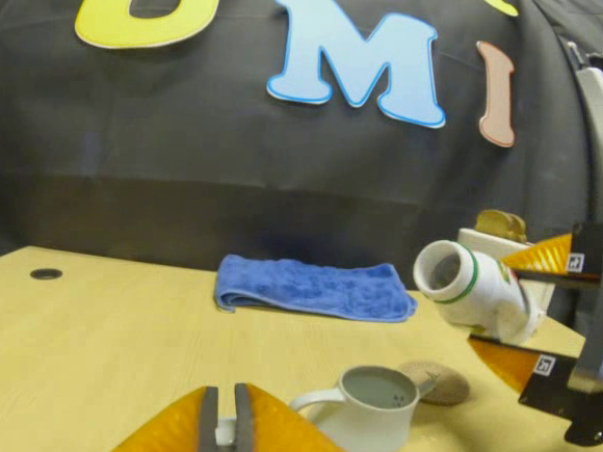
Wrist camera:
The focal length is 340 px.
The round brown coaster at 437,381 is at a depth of 0.330 m.
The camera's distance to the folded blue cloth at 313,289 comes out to 0.556 m.
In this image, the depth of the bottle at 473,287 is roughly 0.212 m.
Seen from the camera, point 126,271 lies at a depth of 0.549 m.
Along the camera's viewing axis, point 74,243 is 0.574 m out.
